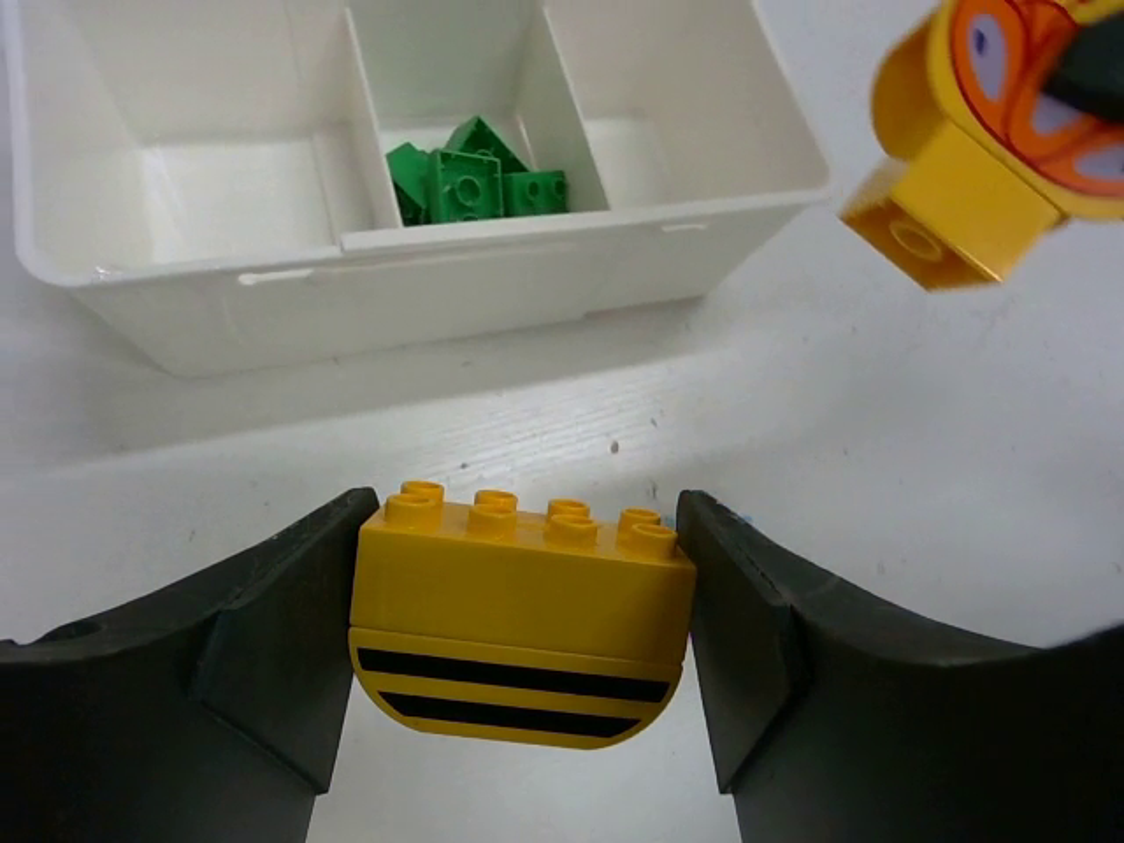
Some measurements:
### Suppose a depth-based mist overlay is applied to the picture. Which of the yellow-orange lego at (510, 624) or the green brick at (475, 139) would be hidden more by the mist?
The green brick.

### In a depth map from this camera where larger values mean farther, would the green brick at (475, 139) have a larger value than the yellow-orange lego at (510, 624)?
Yes.

